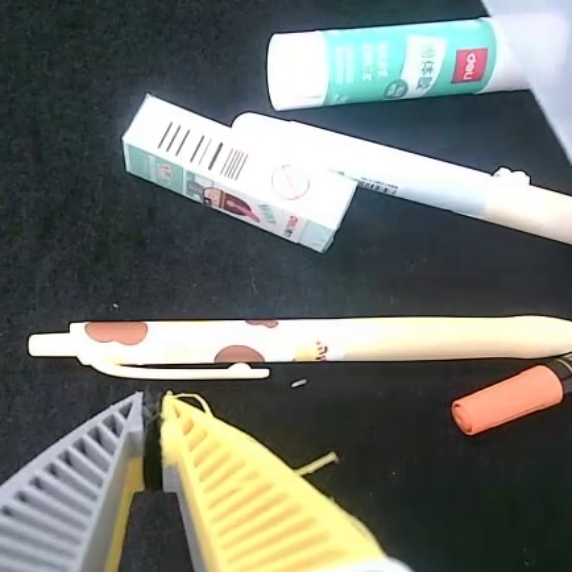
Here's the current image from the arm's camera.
### Horizontally in the image, is the cream pen at pixel (335, 338) on the left or the right of the dark marker at pixel (546, 385)?
Options: right | left
left

### Looking at this image, is the round glue stick at pixel (388, 63) placed to the right or the left of the boxy eraser at pixel (239, 173)?
Options: right | left
right

### Which way, up or down in the image, would the round glue stick at pixel (388, 63) have to slide to end up at the dark marker at pixel (546, 385)?
Options: up | down
down

